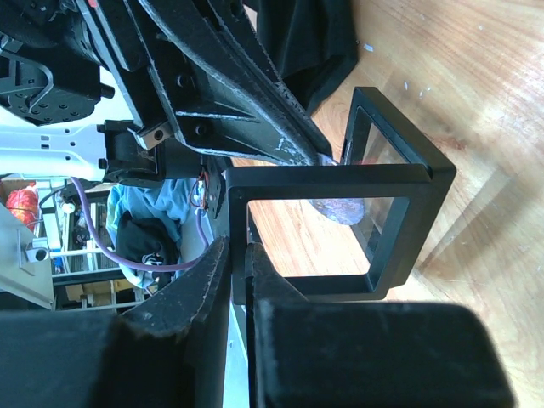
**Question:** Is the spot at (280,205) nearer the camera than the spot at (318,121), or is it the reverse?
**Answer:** The spot at (318,121)

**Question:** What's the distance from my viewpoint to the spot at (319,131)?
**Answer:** 168 mm

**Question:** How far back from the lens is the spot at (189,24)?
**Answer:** 154 mm

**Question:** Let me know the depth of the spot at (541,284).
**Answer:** 124 mm

